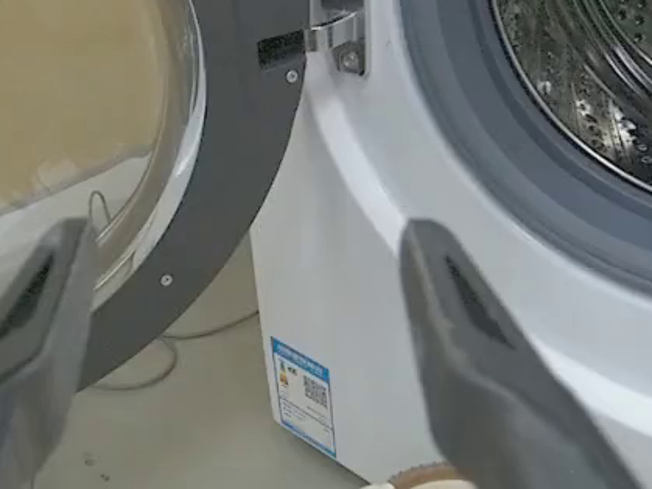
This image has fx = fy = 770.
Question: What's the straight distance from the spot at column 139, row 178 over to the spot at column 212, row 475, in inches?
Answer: 16.7 inches

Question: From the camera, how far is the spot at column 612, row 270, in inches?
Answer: 18.1 inches

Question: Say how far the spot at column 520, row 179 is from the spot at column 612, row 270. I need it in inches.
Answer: 2.9 inches

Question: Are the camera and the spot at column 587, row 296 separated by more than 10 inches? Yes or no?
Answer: Yes

